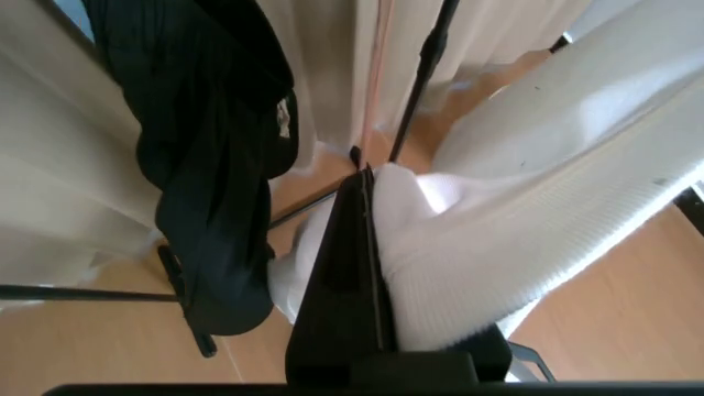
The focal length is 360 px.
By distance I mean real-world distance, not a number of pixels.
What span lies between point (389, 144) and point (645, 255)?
39.73 inches

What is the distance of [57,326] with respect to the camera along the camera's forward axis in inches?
46.78

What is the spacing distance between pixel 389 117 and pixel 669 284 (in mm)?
1151

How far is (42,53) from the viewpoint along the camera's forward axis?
48.5 centimetres

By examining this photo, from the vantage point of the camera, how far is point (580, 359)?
117.0cm

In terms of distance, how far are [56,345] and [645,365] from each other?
6.345 ft

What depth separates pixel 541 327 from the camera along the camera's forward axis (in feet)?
3.946

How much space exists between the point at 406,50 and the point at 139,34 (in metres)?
0.866

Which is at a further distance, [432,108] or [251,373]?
[432,108]

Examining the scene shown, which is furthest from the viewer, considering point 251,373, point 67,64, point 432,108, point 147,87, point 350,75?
point 432,108

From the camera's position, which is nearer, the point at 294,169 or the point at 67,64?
the point at 67,64

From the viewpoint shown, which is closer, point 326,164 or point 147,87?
point 147,87

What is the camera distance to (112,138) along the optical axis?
27.87 inches

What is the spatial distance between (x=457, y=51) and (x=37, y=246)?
4.164 ft

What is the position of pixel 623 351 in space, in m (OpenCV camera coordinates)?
(0.909, 0.516, 1.179)

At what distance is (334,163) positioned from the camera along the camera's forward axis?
4.457 ft

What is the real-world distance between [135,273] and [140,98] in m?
1.221

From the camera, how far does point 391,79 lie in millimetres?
1089

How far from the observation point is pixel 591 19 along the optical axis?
4.334 feet

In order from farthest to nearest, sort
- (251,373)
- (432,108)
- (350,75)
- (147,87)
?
1. (432,108)
2. (251,373)
3. (350,75)
4. (147,87)

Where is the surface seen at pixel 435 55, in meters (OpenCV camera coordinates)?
(0.132, -0.217, 0.552)

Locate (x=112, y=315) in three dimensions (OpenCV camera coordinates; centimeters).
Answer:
(-79.9, 40.1, 119.9)

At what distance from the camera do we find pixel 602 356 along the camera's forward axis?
117.3 centimetres
